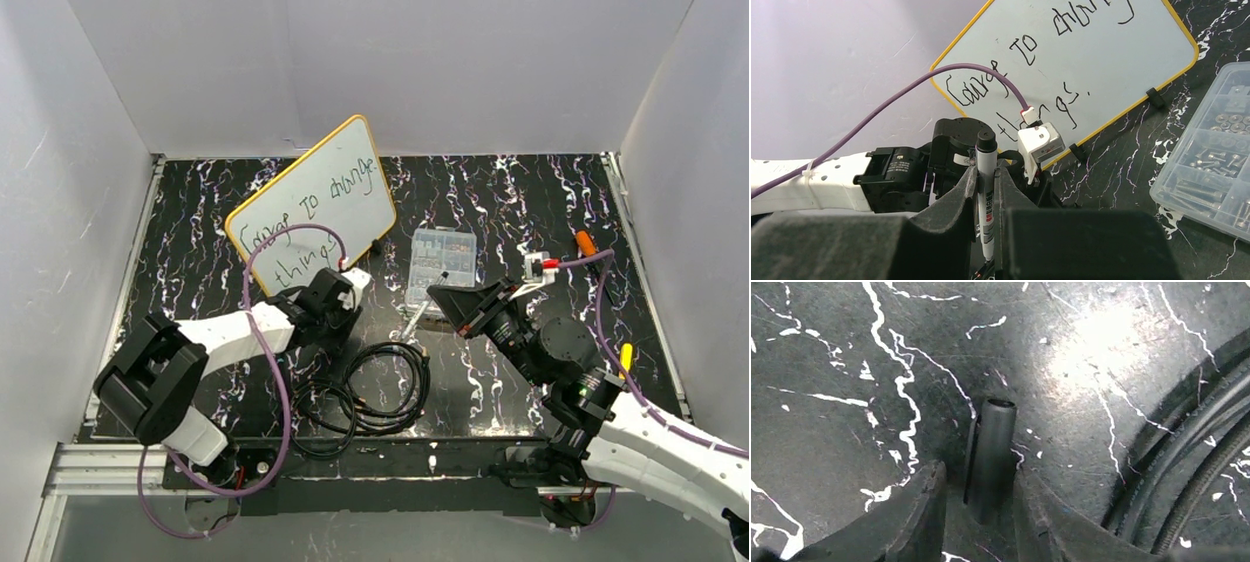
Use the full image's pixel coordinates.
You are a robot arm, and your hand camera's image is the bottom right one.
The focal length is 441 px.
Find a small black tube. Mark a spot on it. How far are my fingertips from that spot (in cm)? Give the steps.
Where the fingertips would meet: pixel (978, 471), depth: about 14.9 cm
Small black tube: pixel (993, 435), depth: about 13.9 cm
Forward = object depth - fingertip depth = 13.9 - 14.9 = -1.0 cm
Right of the fingertips: about 0.5 cm
Down from the fingertips: about -1.3 cm
Total distance = sqrt(forward^2 + right^2 + down^2) = sqrt((-1.0)^2 + 0.5^2 + (-1.3)^2) = 1.7 cm
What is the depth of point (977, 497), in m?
0.148
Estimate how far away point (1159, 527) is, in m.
0.158
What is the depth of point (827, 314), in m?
0.134
